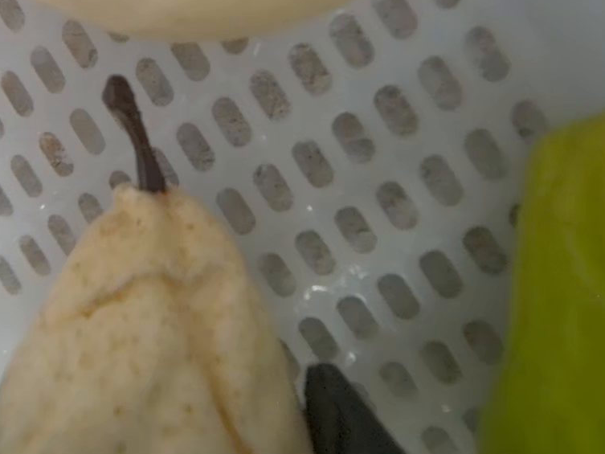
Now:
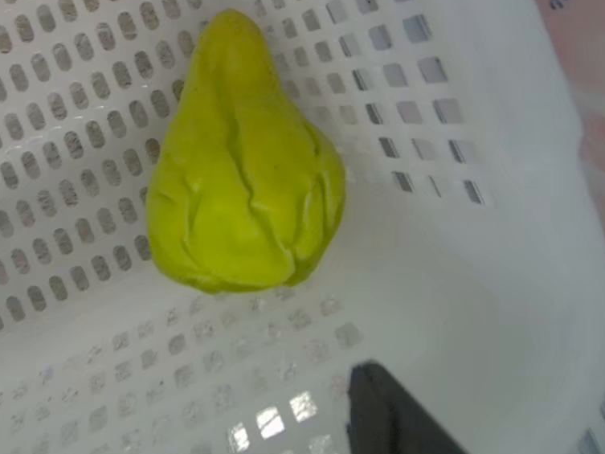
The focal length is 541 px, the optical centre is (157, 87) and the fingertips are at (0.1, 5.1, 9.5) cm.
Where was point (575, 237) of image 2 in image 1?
out of view
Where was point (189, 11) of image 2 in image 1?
[481, 88]
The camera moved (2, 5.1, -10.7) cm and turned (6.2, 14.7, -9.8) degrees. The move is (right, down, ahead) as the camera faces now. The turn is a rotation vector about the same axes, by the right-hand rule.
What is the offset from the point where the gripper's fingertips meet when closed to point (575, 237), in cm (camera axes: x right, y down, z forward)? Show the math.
Match in image 1: out of view, so can't triangulate
Depth by eye ≈ 12.7 cm
Right of the camera ≈ 9.9 cm
Down from the camera ≈ 3.3 cm
Offset = (right, down, depth) - fingertips = (9.9, 3.3, 12.7) - (0.1, 5.1, 9.5) = (9.8, -1.8, 3.2) cm
If I closed now, would that point be between the fingertips? no
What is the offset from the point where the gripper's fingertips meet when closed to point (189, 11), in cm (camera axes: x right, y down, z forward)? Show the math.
Match in image 1: (481, 88)
Lens distortion: small
Corrected for the turn = (481, 88) rotated by (-6.2, -14.7, 9.8) degrees = (308, 182)
Disparity in y = 182 - 11 = 171 px
Pixels from centre = 182 - 87 = 95 px
Depth = (focal length * move down - pixels from centre * move ahead) / disparity = (541 * 5.1 - 95 * (-10.7)) / 171 = (2759.1 - (-1016.5)) / 171 = 3775.6 / 171 = 22.1 cm
Right of the camera ≈ 1.3 cm
Down from the camera ≈ -2.9 cm
Offset = (right, down, depth) - fingertips = (1.3, -2.9, 22.1) - (0.1, 5.1, 9.5) = (1.2, -8.0, 12.6) cm
If I closed now, would that point be between the fingertips? no
